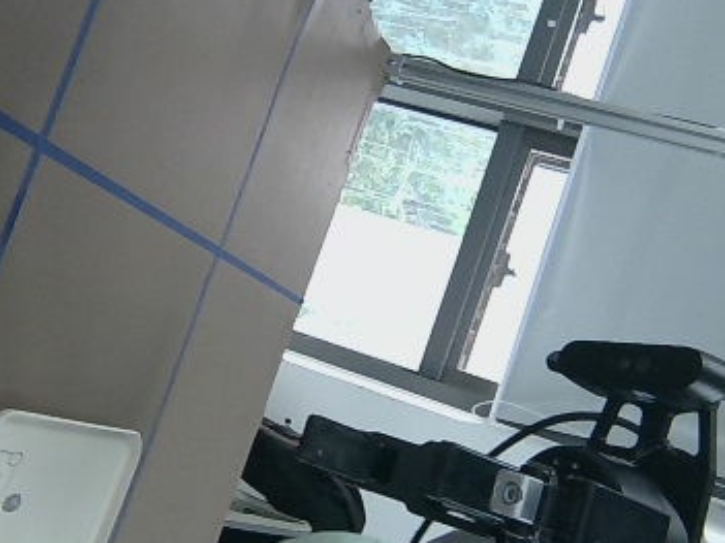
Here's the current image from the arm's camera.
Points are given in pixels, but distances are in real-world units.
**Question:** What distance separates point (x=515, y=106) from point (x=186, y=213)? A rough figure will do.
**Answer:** 0.6 m

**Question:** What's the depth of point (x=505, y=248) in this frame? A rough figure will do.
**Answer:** 2.8 m

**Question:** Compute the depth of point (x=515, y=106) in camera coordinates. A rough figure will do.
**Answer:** 1.4 m

